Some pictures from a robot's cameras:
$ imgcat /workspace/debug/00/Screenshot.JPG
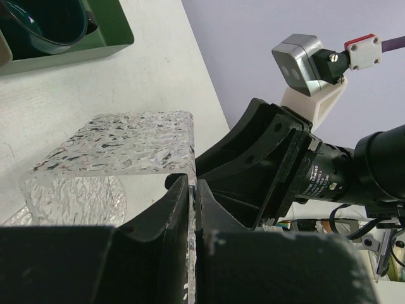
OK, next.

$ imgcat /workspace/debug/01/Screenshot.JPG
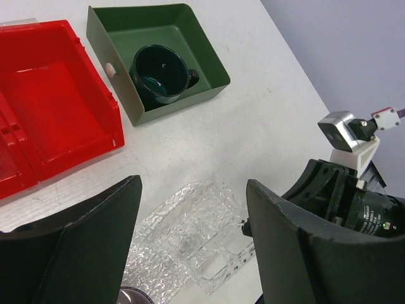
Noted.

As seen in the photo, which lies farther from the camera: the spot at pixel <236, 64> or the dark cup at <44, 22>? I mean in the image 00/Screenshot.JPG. the spot at pixel <236, 64>
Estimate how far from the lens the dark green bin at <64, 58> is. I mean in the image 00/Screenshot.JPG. 30.0 cm
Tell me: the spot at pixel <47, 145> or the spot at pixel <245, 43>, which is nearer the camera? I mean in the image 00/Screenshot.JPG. the spot at pixel <47, 145>
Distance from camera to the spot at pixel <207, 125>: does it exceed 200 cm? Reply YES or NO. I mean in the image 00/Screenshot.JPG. NO
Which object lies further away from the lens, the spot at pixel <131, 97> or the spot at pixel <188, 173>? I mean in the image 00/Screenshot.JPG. the spot at pixel <131, 97>
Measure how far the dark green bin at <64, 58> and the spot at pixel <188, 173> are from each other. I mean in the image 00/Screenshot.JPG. 26.7 cm
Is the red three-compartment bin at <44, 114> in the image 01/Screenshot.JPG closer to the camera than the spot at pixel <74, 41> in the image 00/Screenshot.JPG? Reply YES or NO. NO
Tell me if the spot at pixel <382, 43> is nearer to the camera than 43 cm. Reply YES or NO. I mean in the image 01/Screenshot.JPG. NO
